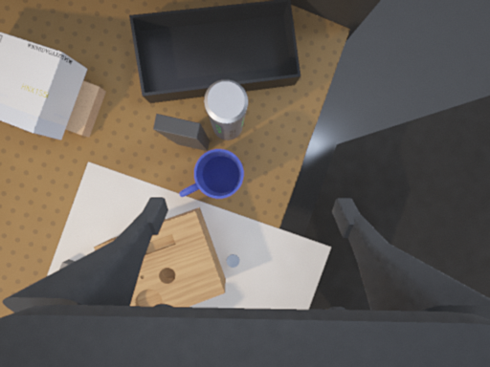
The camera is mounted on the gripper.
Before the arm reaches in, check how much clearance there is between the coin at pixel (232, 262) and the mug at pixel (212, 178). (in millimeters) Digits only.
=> 111
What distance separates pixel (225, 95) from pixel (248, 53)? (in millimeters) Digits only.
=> 181
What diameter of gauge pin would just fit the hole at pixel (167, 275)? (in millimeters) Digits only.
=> 26
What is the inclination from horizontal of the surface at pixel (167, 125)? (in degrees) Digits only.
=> 0
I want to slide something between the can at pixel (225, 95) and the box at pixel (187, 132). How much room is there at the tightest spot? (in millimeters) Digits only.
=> 15
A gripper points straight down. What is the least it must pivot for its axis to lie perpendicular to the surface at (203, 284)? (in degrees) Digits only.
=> 0
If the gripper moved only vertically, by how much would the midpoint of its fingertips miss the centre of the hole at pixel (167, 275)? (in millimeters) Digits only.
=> 179
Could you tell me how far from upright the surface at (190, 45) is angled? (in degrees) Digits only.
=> 90
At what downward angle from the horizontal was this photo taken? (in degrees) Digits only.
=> 86
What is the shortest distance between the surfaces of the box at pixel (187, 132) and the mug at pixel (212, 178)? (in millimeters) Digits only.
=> 12
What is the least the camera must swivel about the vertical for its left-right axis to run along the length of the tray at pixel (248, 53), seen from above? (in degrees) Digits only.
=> 8
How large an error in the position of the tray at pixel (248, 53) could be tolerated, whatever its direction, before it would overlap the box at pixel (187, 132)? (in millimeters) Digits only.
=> 60
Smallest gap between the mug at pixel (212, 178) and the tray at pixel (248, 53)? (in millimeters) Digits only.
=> 106
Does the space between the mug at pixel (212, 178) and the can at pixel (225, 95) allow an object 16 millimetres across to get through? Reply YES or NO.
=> YES
